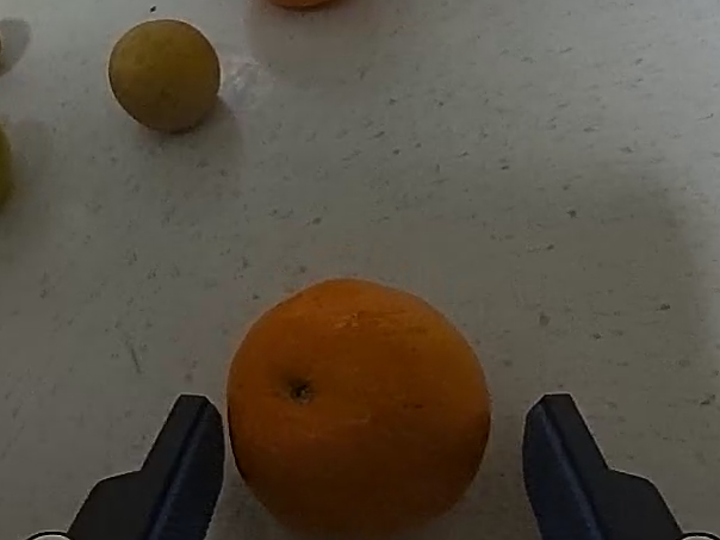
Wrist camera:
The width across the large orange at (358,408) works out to 39 mm.
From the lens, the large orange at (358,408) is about 99 mm away.
